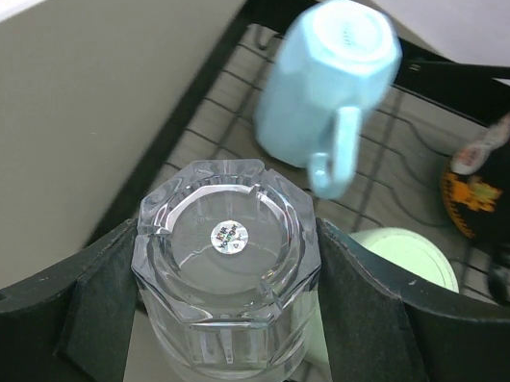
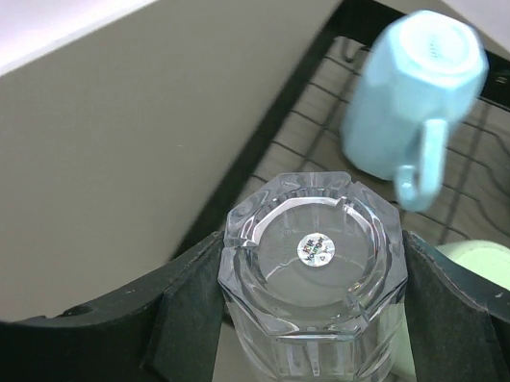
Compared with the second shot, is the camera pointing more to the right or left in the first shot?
right
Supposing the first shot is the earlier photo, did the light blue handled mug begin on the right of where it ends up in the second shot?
no
